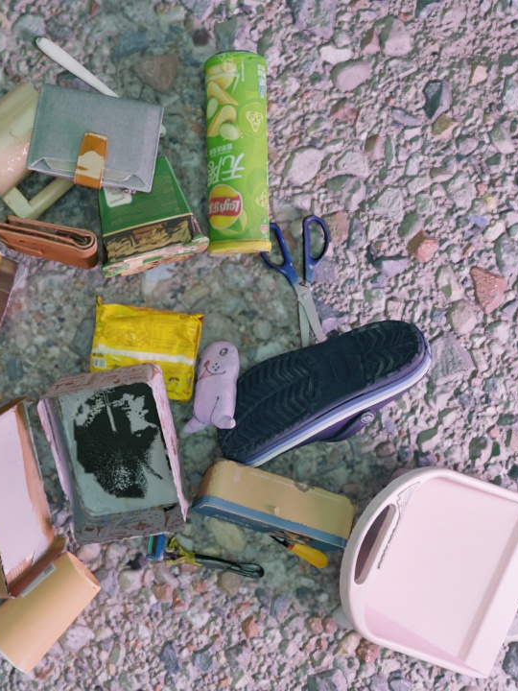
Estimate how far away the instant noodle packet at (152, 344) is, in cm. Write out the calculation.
Edges: (92, 340), (197, 357)
Real size across the view ≈ 12.0 cm
Size in the image = √((197 - 92)² + (357 - 340)²) = 106 px
Focal length ≈ 880 px
Distance = focal length × real size / size in the image = 880 × 12.0 / 106 = 99.6 cm
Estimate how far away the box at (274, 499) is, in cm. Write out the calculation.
Edges: (201, 483), (351, 529)
Real size across the view ≈ 17.5 cm
Size in the image = √((351 - 201)² + (529 - 483)²) = 157 px
Distance = focal length × real size / size in the image = 880 × 17.5 / 157 = 98.1 cm
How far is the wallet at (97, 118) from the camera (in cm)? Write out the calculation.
Edges: (32, 127), (157, 151)
Real size across the view ≈ 13.1 cm
Size in the image = √((157 - 32)² + (151 - 127)²) = 127 px
Distance = focal length × real size / size in the image = 880 × 13.1 / 127 = 90.8 cm
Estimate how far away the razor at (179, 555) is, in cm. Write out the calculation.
Edges: (147, 545), (261, 566)
Real size across the view ≈ 13.4 cm
Size in the image = √((261 - 147)² + (566 - 545)²) = 116 px
Distance = focal length × real size / size in the image = 880 × 13.4 / 116 = 101.7 cm
